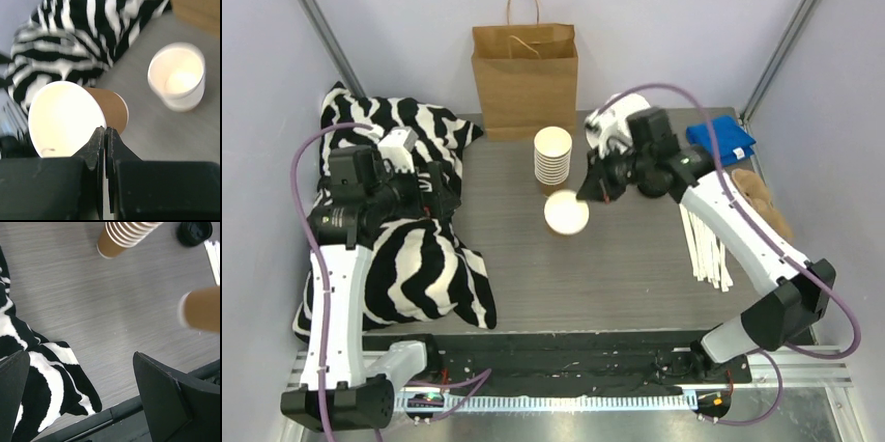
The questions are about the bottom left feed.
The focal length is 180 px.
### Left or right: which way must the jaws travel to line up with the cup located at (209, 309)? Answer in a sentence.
From the hand's current position, the cup located at (209, 309) is to the right.

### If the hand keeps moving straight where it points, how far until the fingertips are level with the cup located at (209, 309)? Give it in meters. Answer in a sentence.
Looking down the gripper's axis, the fingertips are behind the cup located at (209, 309) by 0.105 m.

